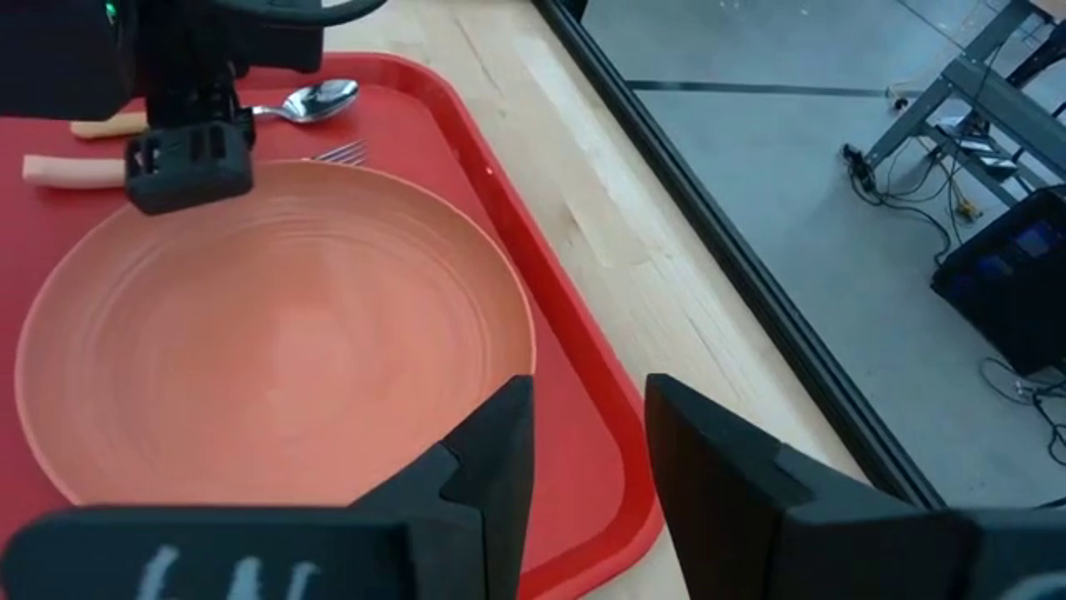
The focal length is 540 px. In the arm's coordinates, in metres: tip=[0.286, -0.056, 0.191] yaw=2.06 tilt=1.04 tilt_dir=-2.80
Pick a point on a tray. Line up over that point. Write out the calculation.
Tray: at (593, 517)
Going straight down, the gripper lands at: (456, 581)
Error right in the picture ≈ 0.075 m
Error up in the picture ≈ 0.038 m
Picture right, in the arm's axes = (cos(yaw), sin(yaw)) = (cos(2.06), sin(2.06)) = (-0.470, 0.883)
Picture up, in the arm's axes = (-sin(yaw), cos(yaw)) = (-0.883, -0.470)
Move = error right × picture right + error up × picture up = 0.075 × (-0.470, 0.883) + 0.038 × (-0.883, -0.470) = (-0.069, 0.048) m
New position = tip + move = (0.286, -0.056) + (-0.069, 0.048) = (0.217, -0.008) m
Distance to move = √((-0.069)² + 0.048²) = 0.084 m
Lined up to begin with (within 0.02 m)? 0.084 ≥ 0.02, so no
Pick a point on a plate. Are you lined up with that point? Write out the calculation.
Plate: at (275, 330)
Going straight down, the gripper lands at: (456, 581)
Error right in the picture ≈ -0.115 m
Error up in the picture ≈ 0.122 m
Picture right, in the arm's axes = (cos(yaw), sin(yaw)) = (cos(2.06), sin(2.06)) = (-0.470, 0.883)
Picture up, in the arm's axes = (-sin(yaw), cos(yaw)) = (-0.883, -0.470)
Move = error right × picture right + error up × picture up = -0.115 × (-0.470, 0.883) + 0.122 × (-0.883, -0.470) = (-0.054, -0.159) m
New position = tip + move = (0.286, -0.056) + (-0.054, -0.159) = (0.232, -0.215) m
Distance to move = √((-0.054)² + (-0.159)²) = 0.168 m
Lined up (within 0.02 m)? 0.168 ≥ 0.02, so no
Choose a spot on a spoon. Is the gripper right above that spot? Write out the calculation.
Spoon: at (323, 99)
Going straight down, the gripper lands at: (456, 581)
Error right in the picture ≈ -0.139 m
Error up in the picture ≈ 0.329 m
Picture right, in the arm's axes = (cos(yaw), sin(yaw)) = (cos(2.06), sin(2.06)) = (-0.470, 0.883)
Picture up, in the arm's axes = (-sin(yaw), cos(yaw)) = (-0.883, -0.470)
Move = error right × picture right + error up × picture up = -0.139 × (-0.470, 0.883) + 0.329 × (-0.883, -0.470) = (-0.225, -0.277) m
New position = tip + move = (0.286, -0.056) + (-0.225, -0.277) = (0.061, -0.333) m
Distance to move = √((-0.225)² + (-0.277)²) = 0.357 m
Lined up (within 0.02 m)? 0.357 ≥ 0.02, so no
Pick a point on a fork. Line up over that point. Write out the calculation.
Fork: at (50, 172)
Going straight down, the gripper lands at: (456, 581)
Error right in the picture ≈ -0.264 m
Error up in the picture ≈ 0.202 m
Picture right, in the arm's axes = (cos(yaw), sin(yaw)) = (cos(2.06), sin(2.06)) = (-0.470, 0.883)
Picture up, in the arm's axes = (-sin(yaw), cos(yaw)) = (-0.883, -0.470)
Move = error right × picture right + error up × picture up = -0.264 × (-0.470, 0.883) + 0.202 × (-0.883, -0.470) = (-0.054, -0.328) m
New position = tip + move = (0.286, -0.056) + (-0.054, -0.328) = (0.232, -0.384) m
Distance to move = √((-0.054)² + (-0.328)²) = 0.332 m
Lined up to begin with (within 0.02 m)? 0.332 ≥ 0.02, so no
